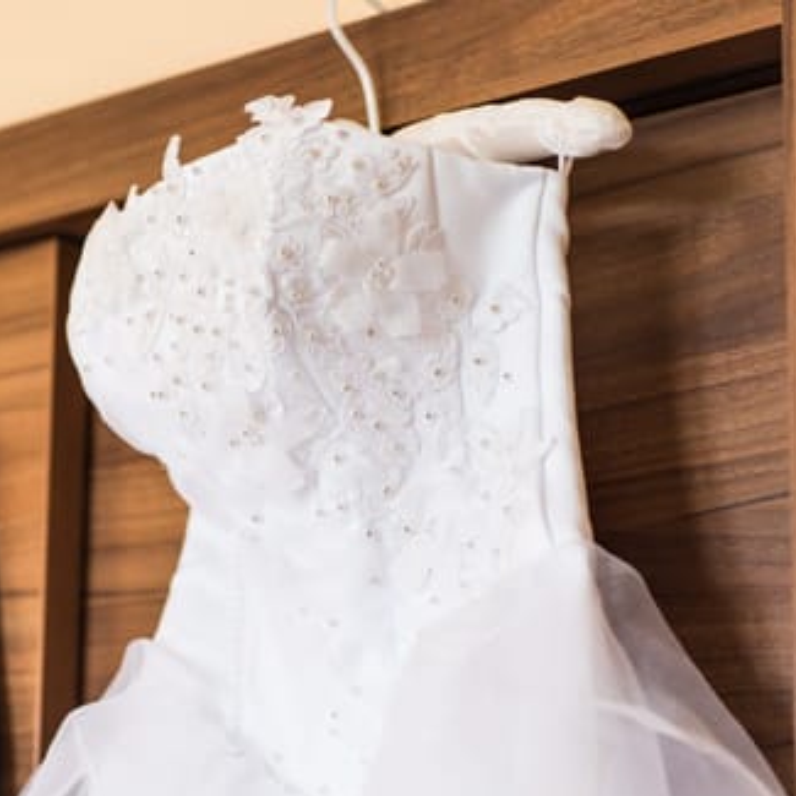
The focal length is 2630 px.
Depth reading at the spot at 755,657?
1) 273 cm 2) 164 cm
2)
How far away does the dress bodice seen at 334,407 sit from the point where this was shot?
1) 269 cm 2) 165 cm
2)
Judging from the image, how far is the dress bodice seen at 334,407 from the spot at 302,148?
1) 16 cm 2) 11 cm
1)
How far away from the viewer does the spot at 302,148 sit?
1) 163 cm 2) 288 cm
1)
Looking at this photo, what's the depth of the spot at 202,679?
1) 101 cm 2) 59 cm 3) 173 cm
3)
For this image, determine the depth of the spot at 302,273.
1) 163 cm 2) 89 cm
1)
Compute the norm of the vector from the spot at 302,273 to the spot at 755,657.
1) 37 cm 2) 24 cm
1)
